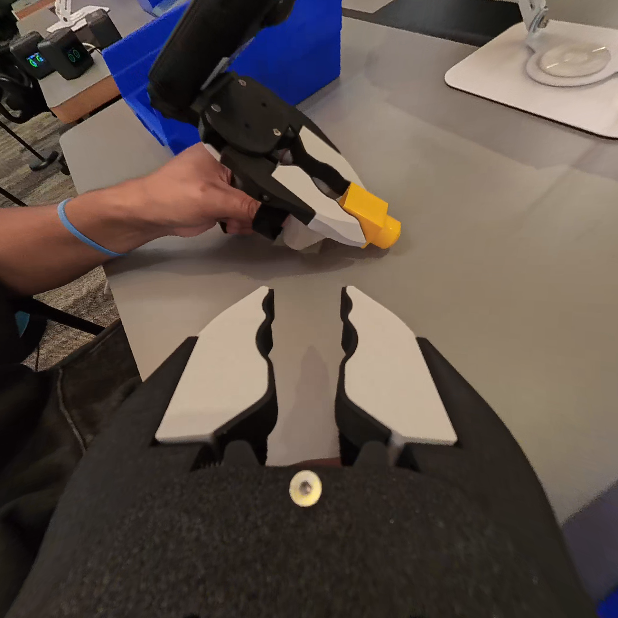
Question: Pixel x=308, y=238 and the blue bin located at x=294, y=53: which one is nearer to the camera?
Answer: Pixel x=308, y=238.

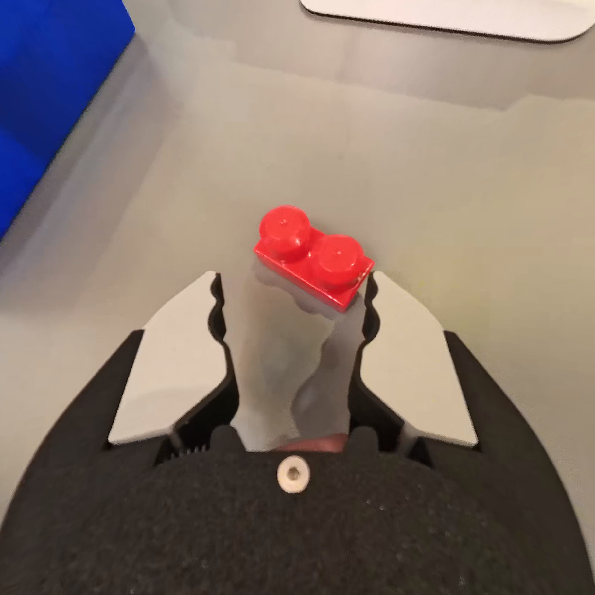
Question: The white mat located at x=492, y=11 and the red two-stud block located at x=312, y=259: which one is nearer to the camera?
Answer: The red two-stud block.

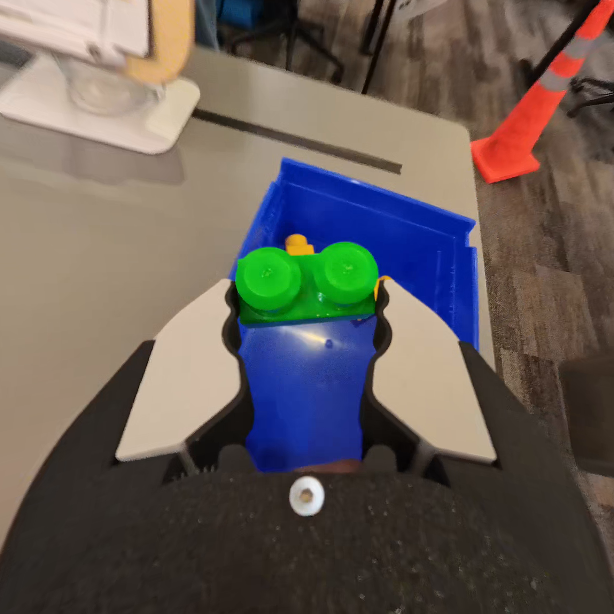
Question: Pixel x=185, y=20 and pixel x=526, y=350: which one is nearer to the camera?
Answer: Pixel x=185, y=20.

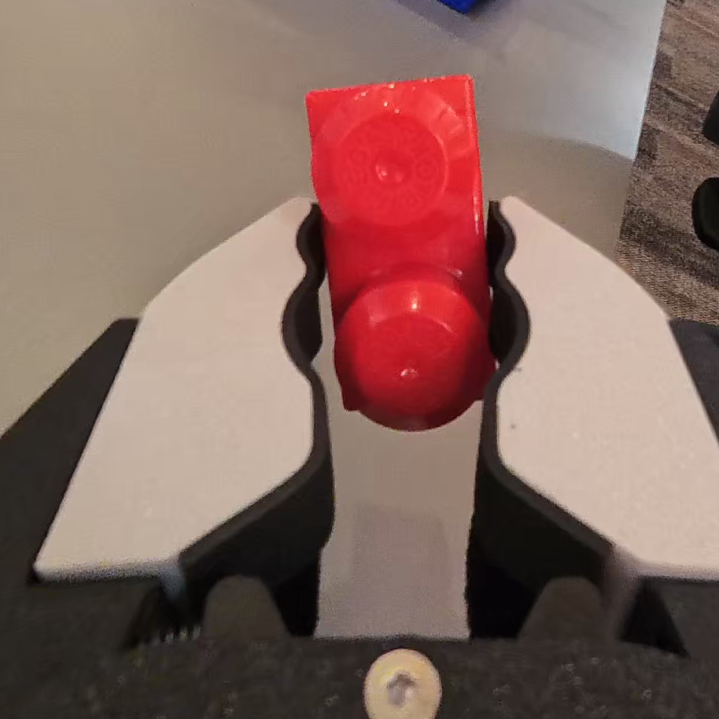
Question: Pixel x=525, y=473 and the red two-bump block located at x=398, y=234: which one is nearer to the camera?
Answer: Pixel x=525, y=473.

